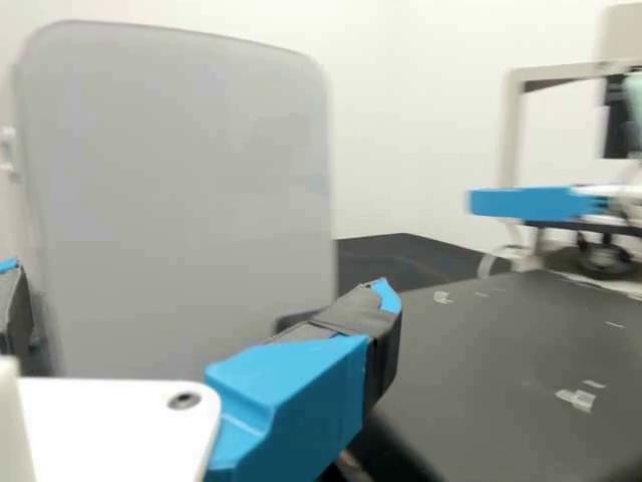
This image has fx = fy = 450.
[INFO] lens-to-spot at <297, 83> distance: 0.42 m
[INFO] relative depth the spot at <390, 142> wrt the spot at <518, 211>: 0.93 m
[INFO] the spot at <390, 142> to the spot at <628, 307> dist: 1.00 m
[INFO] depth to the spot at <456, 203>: 1.23 m
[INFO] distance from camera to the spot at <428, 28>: 1.24 m
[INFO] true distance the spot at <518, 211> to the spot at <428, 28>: 0.99 m
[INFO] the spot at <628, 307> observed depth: 0.44 m
